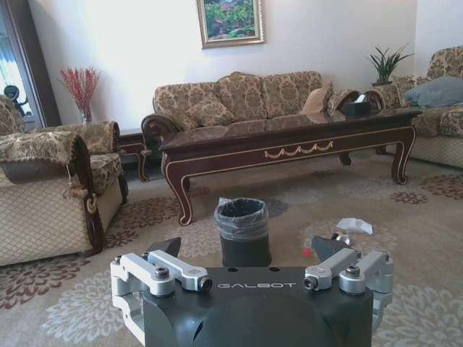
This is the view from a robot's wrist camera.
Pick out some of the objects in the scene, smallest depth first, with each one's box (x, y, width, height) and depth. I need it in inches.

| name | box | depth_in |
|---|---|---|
| black trash can | [214, 198, 57, 69] | 44.9 |
| floral armchair | [0, 95, 127, 171] | 54.3 |
| white crumpled tissue | [336, 218, 37, 17] | 57.5 |
| dark wooden coffee table | [160, 109, 261, 117] | 66.2 |
| black tissue box | [341, 101, 30, 16] | 78.6 |
| floral sofa | [375, 46, 88, 122] | 86.8 |
| blue pillow | [404, 76, 59, 31] | 91.8 |
| wooden side table | [120, 129, 31, 53] | 109.9 |
| red flower bouquet | [60, 67, 40, 56] | 127.1 |
| floral sofa | [142, 71, 217, 68] | 135.0 |
| gold framed painting | [197, 0, 68, 48] | 136.0 |
| green potted plant | [368, 45, 45, 41] | 148.7 |

